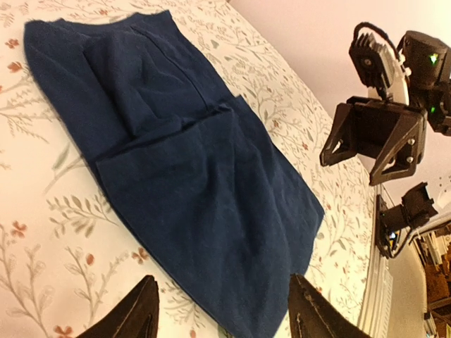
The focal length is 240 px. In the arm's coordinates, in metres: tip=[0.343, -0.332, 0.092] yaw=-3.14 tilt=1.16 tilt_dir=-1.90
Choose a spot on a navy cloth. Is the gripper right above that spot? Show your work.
Navy cloth: pixel (185, 162)
Where the gripper would land: (150, 292)
Offset right in the picture ≈ 0.011 m
Offset up in the picture ≈ 0.110 m
Picture right, in the arm's axes = (cos(yaw), sin(yaw)) = (cos(-3.14), sin(-3.14)) = (-1.000, -0.002)
Picture up, in the arm's axes = (-sin(yaw), cos(yaw)) = (0.002, -1.000)
Move = offset right * picture right + offset up * picture up = 0.011 * (-1.000, -0.002) + 0.110 * (0.002, -1.000) = (-0.011, -0.110) m
Target = tip + move = (0.343, -0.332) + (-0.011, -0.110) = (0.332, -0.442) m
Length of the move = sqrt((-0.011)^2 + (-0.110)^2) = 0.111 m
Lined up (within 0.02 m)? 0.111 >= 0.02, so no
